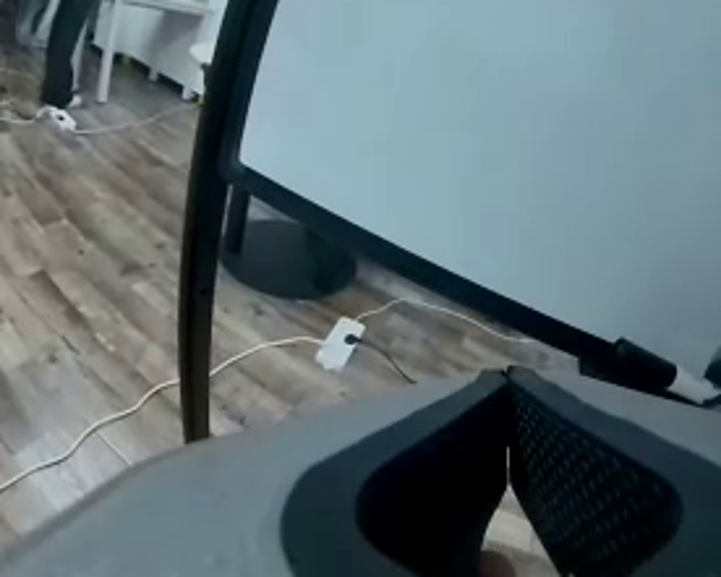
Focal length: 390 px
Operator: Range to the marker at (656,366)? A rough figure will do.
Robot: 0.18 meters
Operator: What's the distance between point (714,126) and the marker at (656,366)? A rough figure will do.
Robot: 0.14 meters
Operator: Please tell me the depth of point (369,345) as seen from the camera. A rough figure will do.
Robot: 1.39 meters
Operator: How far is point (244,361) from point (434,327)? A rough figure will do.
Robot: 0.66 meters
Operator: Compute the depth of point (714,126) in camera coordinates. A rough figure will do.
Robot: 0.14 meters
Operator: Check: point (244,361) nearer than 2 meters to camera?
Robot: Yes
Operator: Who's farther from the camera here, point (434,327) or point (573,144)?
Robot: Point (434,327)
